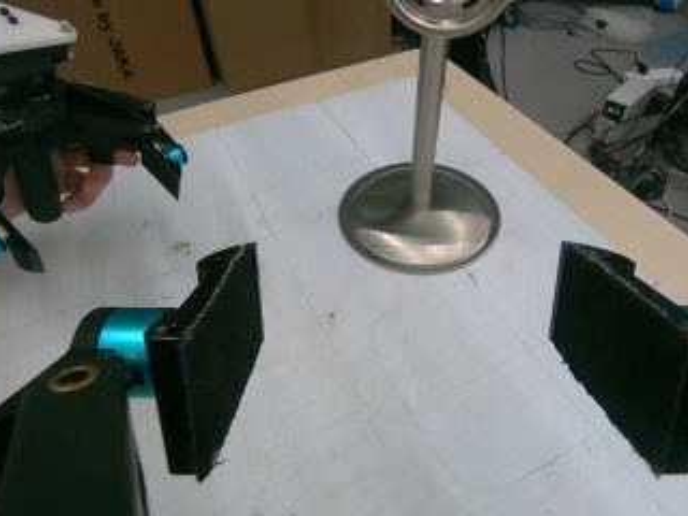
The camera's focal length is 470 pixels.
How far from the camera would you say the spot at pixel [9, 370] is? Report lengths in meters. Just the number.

0.347

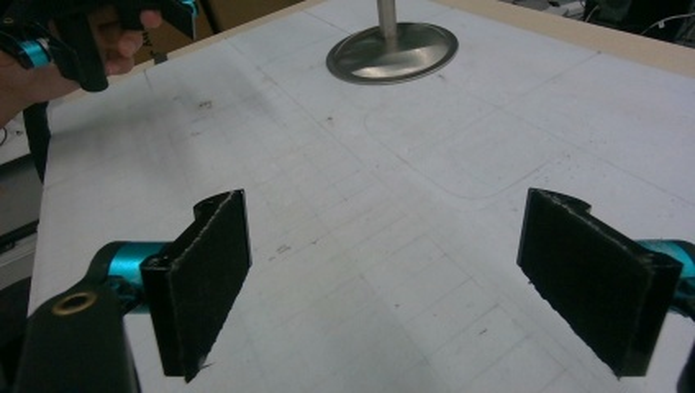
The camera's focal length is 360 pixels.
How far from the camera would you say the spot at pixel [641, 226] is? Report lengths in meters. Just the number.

0.196

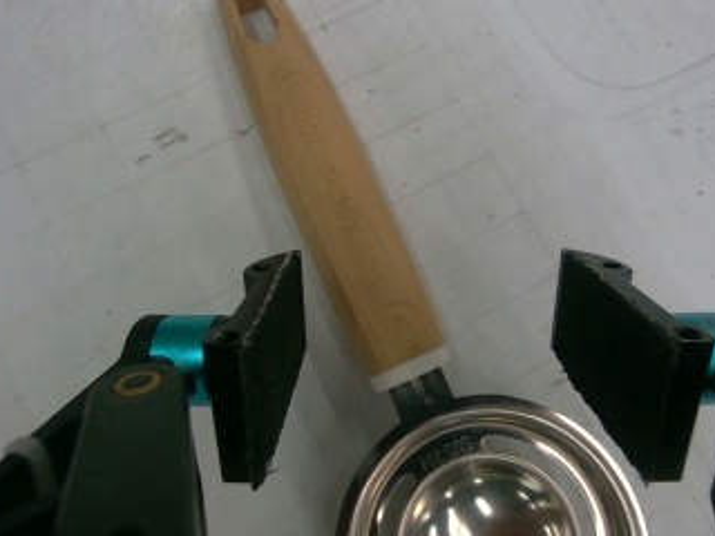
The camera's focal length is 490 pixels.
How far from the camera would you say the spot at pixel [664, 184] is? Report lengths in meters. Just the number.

0.136

